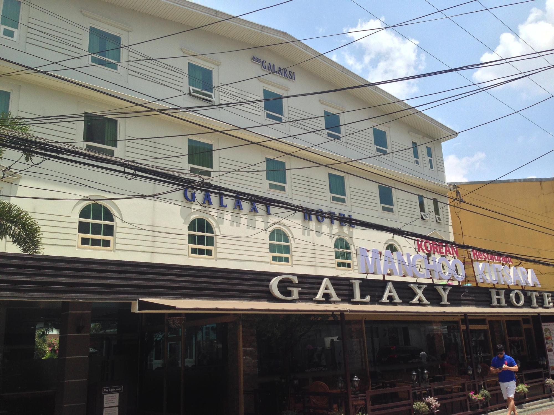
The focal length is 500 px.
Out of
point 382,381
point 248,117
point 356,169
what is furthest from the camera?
point 356,169

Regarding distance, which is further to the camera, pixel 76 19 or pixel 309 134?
pixel 309 134

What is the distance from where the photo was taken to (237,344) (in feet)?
43.8

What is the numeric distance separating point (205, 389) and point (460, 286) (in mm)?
10162

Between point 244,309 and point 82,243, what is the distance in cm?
770

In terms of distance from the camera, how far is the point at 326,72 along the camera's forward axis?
25.2 metres

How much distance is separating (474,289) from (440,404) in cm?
676

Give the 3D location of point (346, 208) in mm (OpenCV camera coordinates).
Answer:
(3408, 47, 24438)

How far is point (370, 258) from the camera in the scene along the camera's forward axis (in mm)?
17984

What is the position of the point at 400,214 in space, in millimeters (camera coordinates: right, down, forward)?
(6750, 402, 27328)

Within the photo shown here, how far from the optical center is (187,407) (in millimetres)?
15023

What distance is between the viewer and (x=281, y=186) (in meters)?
21.9

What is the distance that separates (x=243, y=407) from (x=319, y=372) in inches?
282

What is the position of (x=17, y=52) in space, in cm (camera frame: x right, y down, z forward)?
(-813, -485, 1563)

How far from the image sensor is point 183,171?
1880 cm

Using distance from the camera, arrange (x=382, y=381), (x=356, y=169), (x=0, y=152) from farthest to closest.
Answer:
(x=356, y=169) → (x=382, y=381) → (x=0, y=152)

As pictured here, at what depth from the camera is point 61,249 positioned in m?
15.2

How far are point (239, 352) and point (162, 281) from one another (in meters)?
2.54

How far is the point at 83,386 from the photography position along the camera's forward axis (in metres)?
10.9

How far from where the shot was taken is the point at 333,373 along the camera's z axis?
1852cm

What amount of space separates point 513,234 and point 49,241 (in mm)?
28334

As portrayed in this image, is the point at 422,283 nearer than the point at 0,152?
No
